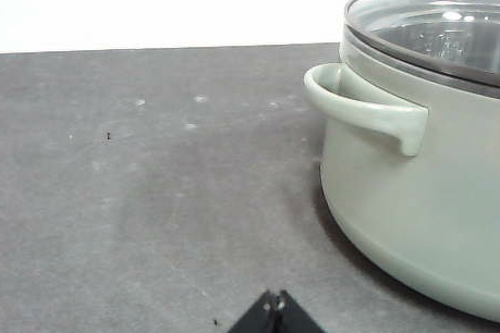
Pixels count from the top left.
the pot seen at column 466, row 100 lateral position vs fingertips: Right by 3.2 in.
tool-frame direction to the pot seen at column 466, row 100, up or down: Up.
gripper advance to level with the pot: 3.8 in.
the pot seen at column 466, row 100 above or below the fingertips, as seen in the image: Above.
